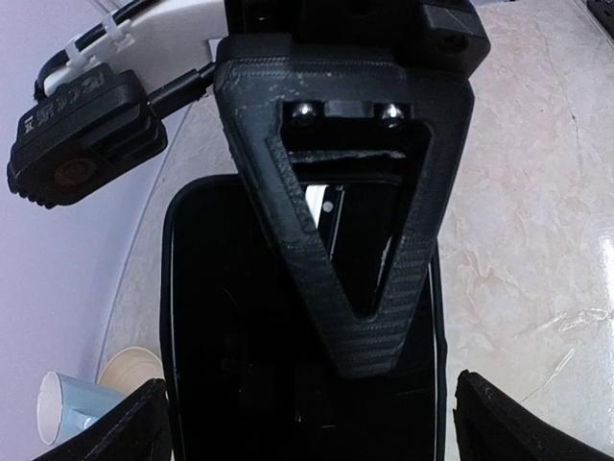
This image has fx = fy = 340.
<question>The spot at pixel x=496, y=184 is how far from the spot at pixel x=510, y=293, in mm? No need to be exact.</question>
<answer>95 millimetres.</answer>
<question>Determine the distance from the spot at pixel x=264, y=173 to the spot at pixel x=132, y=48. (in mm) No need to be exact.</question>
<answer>63 millimetres.</answer>
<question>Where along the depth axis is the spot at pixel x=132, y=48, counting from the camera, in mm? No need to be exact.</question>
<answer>85 millimetres.</answer>
